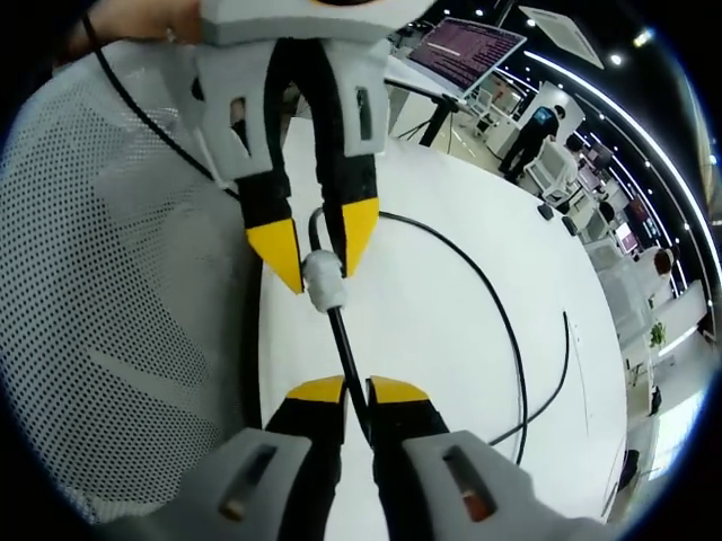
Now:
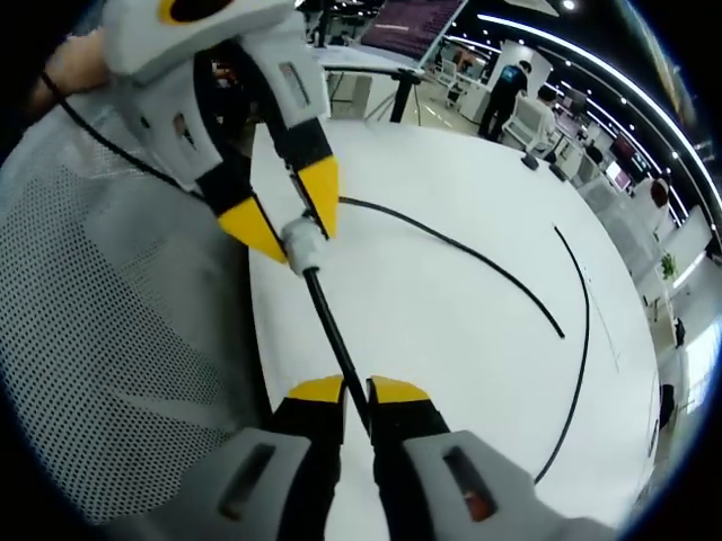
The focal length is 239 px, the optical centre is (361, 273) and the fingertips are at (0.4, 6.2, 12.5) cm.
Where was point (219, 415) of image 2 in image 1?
[203, 404]
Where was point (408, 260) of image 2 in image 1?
[420, 287]
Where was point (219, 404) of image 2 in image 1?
[204, 393]
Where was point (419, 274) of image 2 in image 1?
[427, 302]
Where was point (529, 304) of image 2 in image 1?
[511, 354]
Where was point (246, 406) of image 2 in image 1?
[233, 400]
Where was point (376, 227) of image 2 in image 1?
[396, 247]
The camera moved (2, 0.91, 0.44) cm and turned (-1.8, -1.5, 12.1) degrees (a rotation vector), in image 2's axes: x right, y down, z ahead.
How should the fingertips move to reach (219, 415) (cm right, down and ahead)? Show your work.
Same point in image 1: (203, 404)
Lens distortion: too large to triangulate
Estimated depth ≈ 13.5 cm
Right of the camera ≈ -10.9 cm
Down from the camera ≈ 10.9 cm
From the fingertips = (right, down, depth) - fingertips = (-10.9, 10.9, 13.5) - (0.4, 6.2, 12.5) = (-11.3, 4.7, 1.0) cm
Between the fingers? no
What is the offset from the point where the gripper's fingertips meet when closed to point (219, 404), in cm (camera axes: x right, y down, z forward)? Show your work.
Same point in image 1: (204, 393)
Lens distortion: too large to triangulate
Estimated depth ≈ 14.2 cm
Right of the camera ≈ -11.2 cm
Down from the camera ≈ 10.3 cm
From the fingertips = (right, down, depth) - fingertips = (-11.2, 10.3, 14.2) - (0.4, 6.2, 12.5) = (-11.6, 4.1, 1.7) cm
Between the fingers? no
